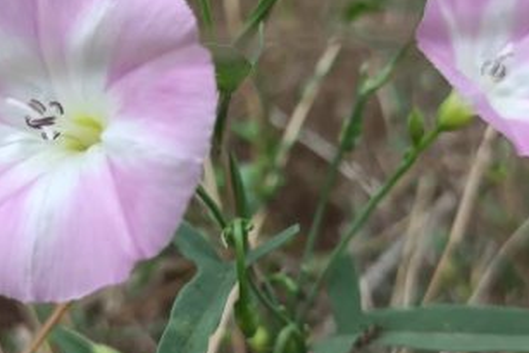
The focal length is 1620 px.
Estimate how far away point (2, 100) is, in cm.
14.1
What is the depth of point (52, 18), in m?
0.14
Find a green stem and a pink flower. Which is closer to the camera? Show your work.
Green stem: at (345, 148), depth ≈ 16.5 cm
Pink flower: at (47, 117), depth ≈ 14.1 cm
Comparison: 14.1 < 16.5
Closer to the camera: pink flower
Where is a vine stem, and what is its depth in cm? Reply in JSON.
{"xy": [378, 200], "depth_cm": 15.0}
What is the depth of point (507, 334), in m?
0.15
